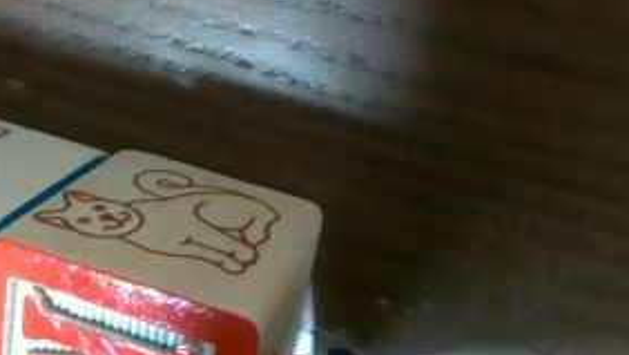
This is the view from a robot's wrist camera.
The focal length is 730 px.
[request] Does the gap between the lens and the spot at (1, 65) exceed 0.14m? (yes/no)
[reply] No.
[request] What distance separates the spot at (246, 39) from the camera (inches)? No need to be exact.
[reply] 4in.
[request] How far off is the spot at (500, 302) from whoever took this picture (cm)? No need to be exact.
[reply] 9cm.
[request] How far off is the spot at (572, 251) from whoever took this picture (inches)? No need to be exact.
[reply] 4in.
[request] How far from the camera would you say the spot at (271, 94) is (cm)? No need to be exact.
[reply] 9cm.
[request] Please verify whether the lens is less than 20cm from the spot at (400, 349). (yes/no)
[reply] Yes.
